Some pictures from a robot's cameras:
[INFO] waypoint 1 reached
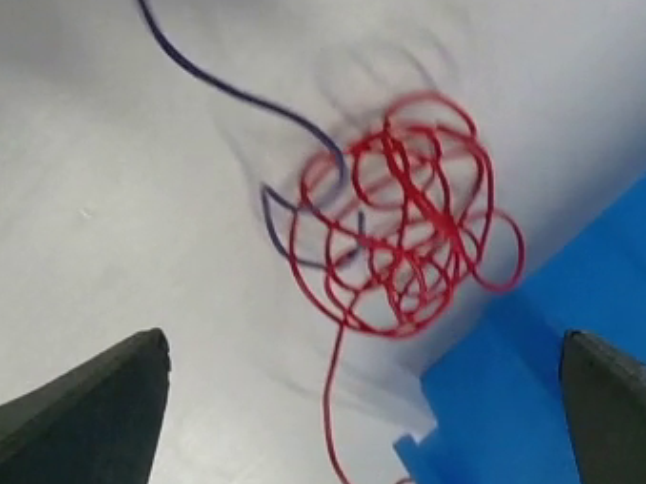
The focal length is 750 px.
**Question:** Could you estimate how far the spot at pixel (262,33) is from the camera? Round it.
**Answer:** 18 cm.

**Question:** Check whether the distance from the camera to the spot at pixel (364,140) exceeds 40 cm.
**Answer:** No.

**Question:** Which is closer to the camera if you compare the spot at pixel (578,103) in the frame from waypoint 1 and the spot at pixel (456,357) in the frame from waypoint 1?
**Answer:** The spot at pixel (578,103) in the frame from waypoint 1.

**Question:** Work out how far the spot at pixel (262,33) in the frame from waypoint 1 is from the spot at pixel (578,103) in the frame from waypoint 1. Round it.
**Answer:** 11 cm.

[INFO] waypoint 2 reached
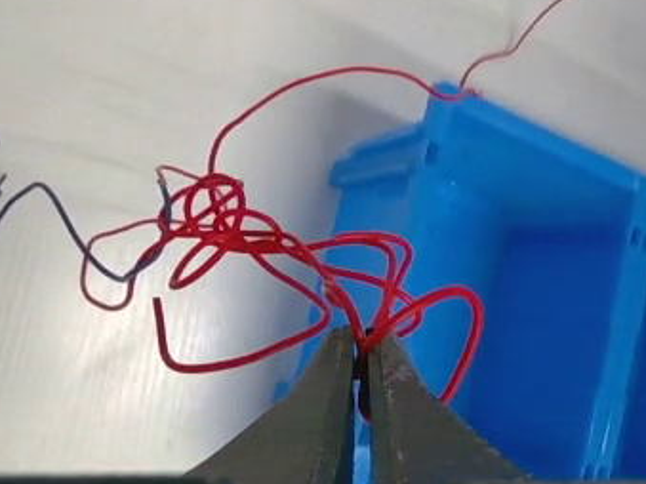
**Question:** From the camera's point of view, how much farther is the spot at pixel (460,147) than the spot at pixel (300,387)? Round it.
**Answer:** 30 cm.

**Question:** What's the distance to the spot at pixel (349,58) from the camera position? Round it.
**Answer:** 47 cm.

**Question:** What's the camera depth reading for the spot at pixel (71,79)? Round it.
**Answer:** 40 cm.

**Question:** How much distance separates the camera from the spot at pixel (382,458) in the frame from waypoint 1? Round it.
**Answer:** 32 cm.

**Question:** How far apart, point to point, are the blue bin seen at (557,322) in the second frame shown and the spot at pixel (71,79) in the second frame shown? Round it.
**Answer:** 31 cm.

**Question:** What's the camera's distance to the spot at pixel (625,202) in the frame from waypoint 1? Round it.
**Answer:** 27 cm.

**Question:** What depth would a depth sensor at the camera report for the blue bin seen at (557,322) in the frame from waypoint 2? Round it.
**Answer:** 44 cm.

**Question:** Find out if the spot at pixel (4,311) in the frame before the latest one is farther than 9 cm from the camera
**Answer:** Yes.

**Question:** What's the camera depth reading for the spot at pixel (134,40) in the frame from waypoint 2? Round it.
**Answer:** 41 cm.

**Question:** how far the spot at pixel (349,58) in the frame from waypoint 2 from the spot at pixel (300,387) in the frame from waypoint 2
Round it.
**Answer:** 38 cm.

